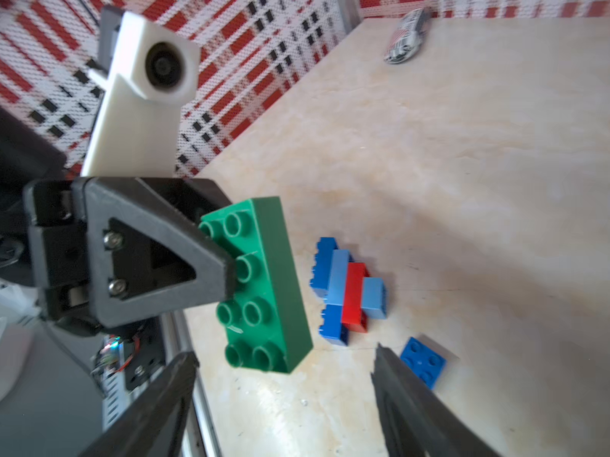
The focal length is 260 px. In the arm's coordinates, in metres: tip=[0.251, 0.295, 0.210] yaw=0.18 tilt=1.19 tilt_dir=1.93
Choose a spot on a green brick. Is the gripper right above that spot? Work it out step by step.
Green brick: at (261, 318)
Where the gripper would land: (286, 373)
Error right in the picture ≈ -0.003 m
Error up in the picture ≈ 0.015 m
Picture right, in the arm's axes = (cos(yaw), sin(yaw)) = (cos(0.18), sin(0.18)) = (0.984, 0.179)
Picture up, in the arm's axes = (-sin(yaw), cos(yaw)) = (-0.179, 0.984)
Move = error right × picture right + error up × picture up = -0.003 × (0.984, 0.179) + 0.015 × (-0.179, 0.984) = (-0.006, 0.014) m
New position = tip + move = (0.251, 0.295) + (-0.006, 0.014) = (0.245, 0.309) m
Distance to move = √((-0.006)² + 0.014²) = 0.015 m
Lined up (within 0.02 m)? 0.015 < 0.02, so yes
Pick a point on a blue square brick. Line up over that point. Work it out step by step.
Blue square brick: at (427, 364)
Where the gripper would land: (286, 373)
Error right in the picture ≈ 0.060 m
Error up in the picture ≈ 0.036 m
Picture right, in the arm's axes = (cos(yaw), sin(yaw)) = (cos(0.18), sin(0.18)) = (0.984, 0.179)
Picture up, in the arm's axes = (-sin(yaw), cos(yaw)) = (-0.179, 0.984)
Move = error right × picture right + error up × picture up = 0.060 × (0.984, 0.179) + 0.036 × (-0.179, 0.984) = (0.053, 0.046) m
New position = tip + move = (0.251, 0.295) + (0.053, 0.046) = (0.304, 0.341) m
Distance to move = √(0.053² + 0.046²) = 0.070 m
Lined up before moving (within 0.02 m)? 0.070 ≥ 0.02, so no
